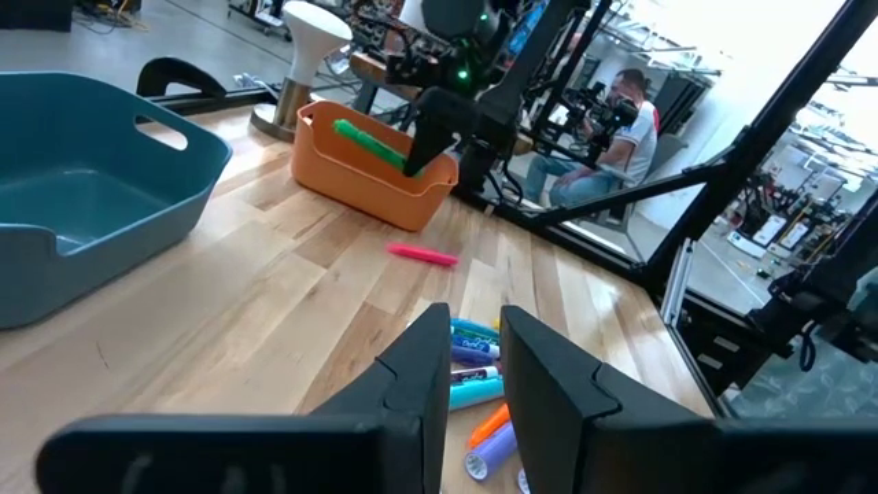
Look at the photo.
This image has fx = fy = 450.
1. If the pink marker at [401, 249] were pushed farther away from the gripper in the camera view, which side of the gripper would it end up on, left or right?
left
2. In the camera image, which side of the pink marker at [401, 249], left or right, is the one nearer the gripper?
right
